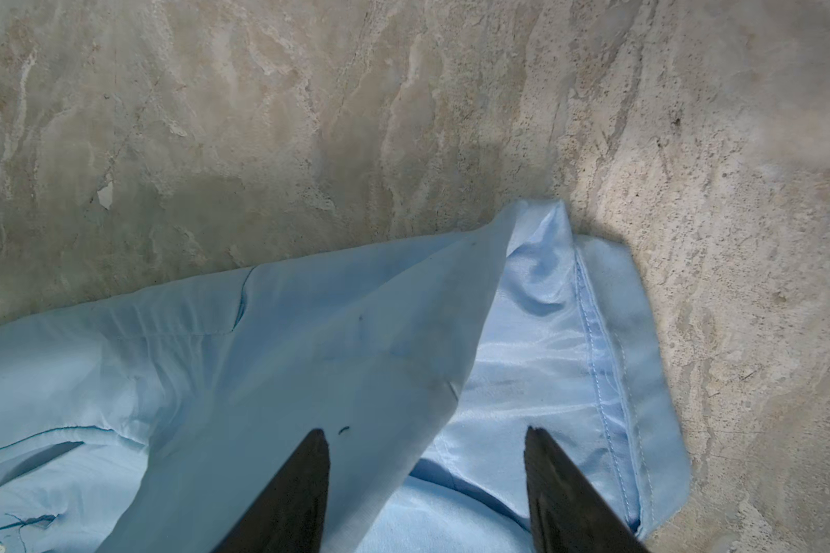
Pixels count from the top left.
[INFO] remaining stroke from fingertips to the blue cloth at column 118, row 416 (cm): 12.2
[INFO] lateral move to align with the blue cloth (cm; count right as positive): -22.8
